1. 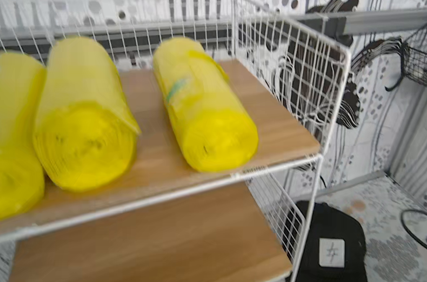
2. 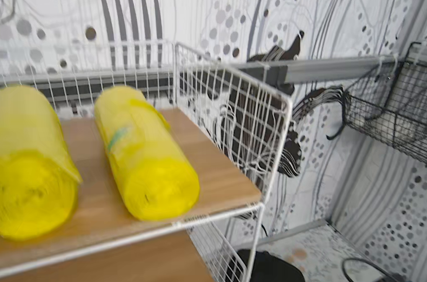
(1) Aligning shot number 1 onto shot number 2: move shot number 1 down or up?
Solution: down
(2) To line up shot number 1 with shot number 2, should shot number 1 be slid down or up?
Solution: down
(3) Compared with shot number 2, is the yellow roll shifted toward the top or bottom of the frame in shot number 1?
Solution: top
